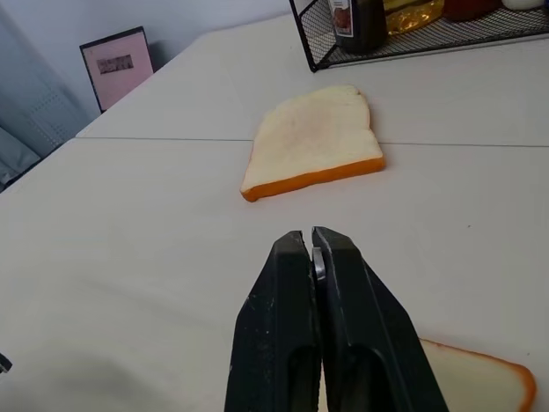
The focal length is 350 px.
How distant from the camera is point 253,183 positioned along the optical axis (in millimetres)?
269

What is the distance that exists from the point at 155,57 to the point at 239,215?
778 millimetres

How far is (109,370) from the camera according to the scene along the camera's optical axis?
20.5cm

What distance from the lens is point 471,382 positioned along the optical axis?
130mm

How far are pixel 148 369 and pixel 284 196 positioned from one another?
14.5cm

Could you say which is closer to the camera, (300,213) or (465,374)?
(465,374)

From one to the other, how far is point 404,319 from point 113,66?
1.015 meters

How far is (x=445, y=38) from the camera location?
351mm

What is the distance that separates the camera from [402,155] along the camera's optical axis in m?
0.249

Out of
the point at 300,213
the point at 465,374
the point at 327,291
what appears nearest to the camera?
the point at 327,291

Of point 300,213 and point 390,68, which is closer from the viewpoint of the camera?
point 300,213

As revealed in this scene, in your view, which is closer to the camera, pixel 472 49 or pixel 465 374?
pixel 465 374

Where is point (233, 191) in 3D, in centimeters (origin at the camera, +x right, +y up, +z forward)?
(-3.5, 1.2, 29.5)

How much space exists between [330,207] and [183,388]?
141 mm

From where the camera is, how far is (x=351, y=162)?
0.804ft

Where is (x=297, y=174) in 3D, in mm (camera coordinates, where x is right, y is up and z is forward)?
(17, 23, 257)

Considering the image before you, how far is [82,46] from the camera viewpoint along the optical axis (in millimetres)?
926

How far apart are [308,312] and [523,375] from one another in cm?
11.1

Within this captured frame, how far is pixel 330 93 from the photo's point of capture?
327 millimetres

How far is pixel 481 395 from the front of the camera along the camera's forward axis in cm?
12.6

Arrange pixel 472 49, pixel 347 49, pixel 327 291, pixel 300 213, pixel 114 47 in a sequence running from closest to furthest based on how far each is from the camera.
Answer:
pixel 327 291
pixel 300 213
pixel 472 49
pixel 347 49
pixel 114 47

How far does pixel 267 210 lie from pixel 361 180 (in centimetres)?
7.2

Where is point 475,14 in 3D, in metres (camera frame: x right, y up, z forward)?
(0.206, 0.196, 0.354)
